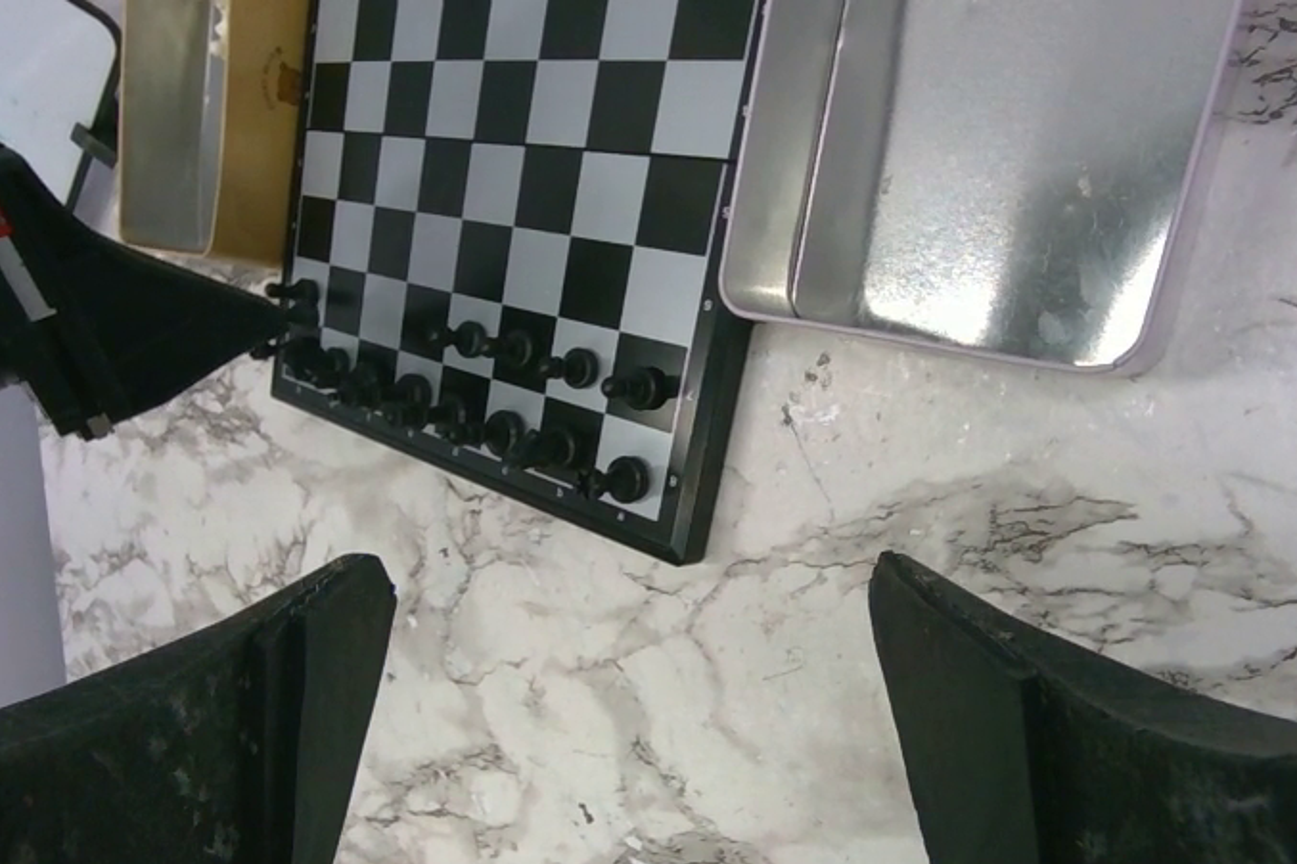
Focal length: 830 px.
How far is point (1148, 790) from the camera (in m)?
0.064
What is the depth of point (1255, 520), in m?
0.214
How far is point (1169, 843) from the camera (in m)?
0.062
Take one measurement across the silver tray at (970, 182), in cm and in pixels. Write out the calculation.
Real span ≈ 12.2 cm
Edges: (748, 120), (1199, 192)
Span in pixels = sqrt((1199 - 748)^2 + (192 - 120)^2) = 457 px
